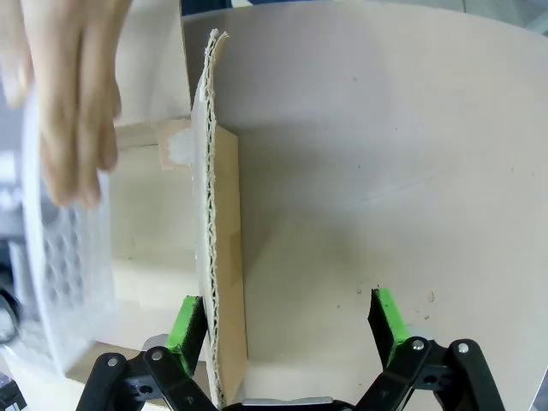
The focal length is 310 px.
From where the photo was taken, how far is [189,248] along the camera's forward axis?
31.2 cm

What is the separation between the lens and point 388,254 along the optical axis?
284mm

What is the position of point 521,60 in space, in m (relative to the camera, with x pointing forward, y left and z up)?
(0.238, -0.282, 0.175)

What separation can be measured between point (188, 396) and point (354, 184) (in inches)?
9.58

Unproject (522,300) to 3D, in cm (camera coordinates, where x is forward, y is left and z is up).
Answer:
(26.1, -28.4, -10.0)

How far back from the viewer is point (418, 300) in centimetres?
28.2

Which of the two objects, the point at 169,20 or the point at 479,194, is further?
the point at 479,194

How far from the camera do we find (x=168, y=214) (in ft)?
1.025

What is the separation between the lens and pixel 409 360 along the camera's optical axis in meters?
0.087

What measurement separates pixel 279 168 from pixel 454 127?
0.594 feet

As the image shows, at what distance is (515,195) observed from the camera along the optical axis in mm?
256

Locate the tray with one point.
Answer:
(60,283)

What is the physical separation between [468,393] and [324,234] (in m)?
0.226

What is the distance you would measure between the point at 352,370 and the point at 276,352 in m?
0.086

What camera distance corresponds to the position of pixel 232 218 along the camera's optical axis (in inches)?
10.94

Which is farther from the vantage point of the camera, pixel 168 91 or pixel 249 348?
pixel 249 348

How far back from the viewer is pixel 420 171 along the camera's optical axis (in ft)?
0.892

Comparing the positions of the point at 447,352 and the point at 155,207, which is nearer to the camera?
the point at 447,352
